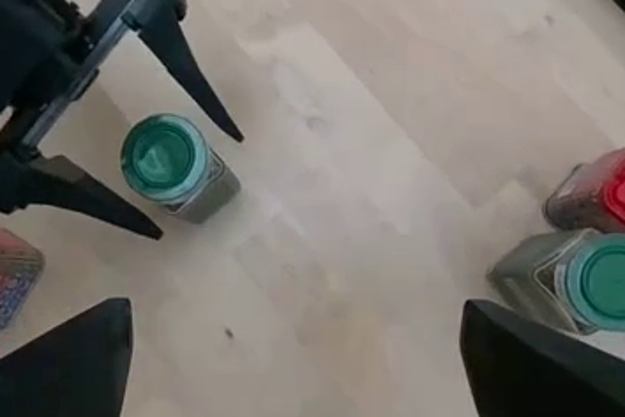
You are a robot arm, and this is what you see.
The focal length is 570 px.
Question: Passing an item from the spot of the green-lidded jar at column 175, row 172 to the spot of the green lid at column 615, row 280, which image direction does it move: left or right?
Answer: Right

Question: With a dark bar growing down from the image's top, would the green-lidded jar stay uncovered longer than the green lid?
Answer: No

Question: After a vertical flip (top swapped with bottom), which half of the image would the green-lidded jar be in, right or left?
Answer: Left

